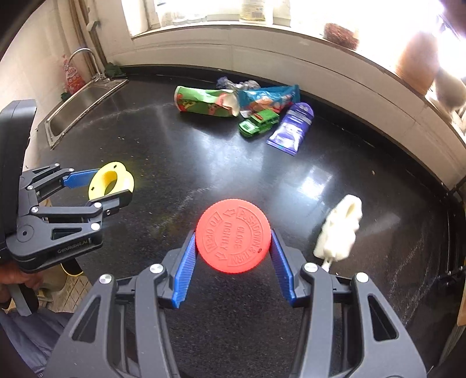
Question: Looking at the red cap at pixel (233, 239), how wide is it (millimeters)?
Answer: ~49 mm.

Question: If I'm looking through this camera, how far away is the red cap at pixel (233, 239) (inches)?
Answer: ~4.5 in.

